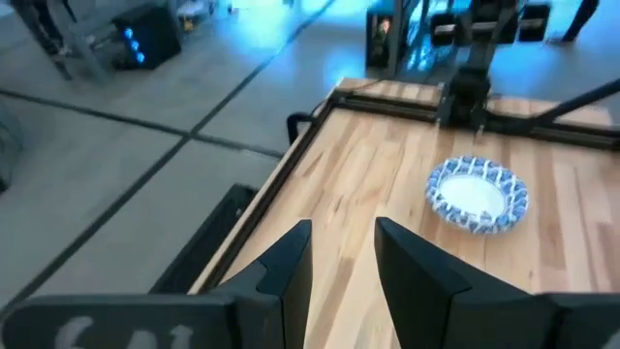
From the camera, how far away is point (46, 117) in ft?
9.070

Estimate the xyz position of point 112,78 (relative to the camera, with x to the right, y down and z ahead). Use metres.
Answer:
(-2.053, -1.026, 3.191)

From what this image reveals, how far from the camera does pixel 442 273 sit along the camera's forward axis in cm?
6.6

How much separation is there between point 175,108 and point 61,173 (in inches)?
37.71

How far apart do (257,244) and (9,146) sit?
111.67 inches

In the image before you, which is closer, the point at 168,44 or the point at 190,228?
the point at 190,228

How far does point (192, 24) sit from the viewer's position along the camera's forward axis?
13.017 feet

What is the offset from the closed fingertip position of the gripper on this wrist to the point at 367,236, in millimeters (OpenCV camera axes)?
(101, 98, 527)

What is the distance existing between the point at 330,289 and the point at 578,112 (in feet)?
2.704

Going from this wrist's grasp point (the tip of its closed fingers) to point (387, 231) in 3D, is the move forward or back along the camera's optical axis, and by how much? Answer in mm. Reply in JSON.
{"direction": "back", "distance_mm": 17}

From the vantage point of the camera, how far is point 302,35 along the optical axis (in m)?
3.480

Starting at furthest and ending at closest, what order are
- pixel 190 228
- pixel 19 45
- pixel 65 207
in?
1. pixel 19 45
2. pixel 65 207
3. pixel 190 228

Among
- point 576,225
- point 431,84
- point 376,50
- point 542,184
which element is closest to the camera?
point 576,225

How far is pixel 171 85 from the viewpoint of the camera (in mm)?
2967

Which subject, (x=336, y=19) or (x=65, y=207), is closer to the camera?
(x=65, y=207)

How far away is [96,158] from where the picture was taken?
7.505 feet

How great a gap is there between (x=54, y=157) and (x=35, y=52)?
2.457 m

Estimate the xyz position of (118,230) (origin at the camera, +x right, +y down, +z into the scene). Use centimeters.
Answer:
(-111.9, 30.0, 179.4)

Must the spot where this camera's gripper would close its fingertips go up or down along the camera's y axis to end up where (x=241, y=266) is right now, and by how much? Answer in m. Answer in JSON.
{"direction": "down", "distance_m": 0.153}

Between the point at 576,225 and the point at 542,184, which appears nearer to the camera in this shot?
the point at 576,225

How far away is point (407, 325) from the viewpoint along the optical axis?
0.078 m

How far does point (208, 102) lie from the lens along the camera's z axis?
269.6cm

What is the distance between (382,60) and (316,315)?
2600mm

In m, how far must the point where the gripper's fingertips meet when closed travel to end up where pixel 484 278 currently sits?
0.052

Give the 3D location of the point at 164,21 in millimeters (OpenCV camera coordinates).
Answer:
(-1518, -1594, 3176)

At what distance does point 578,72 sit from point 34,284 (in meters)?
3.841

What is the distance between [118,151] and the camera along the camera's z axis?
7.612 ft
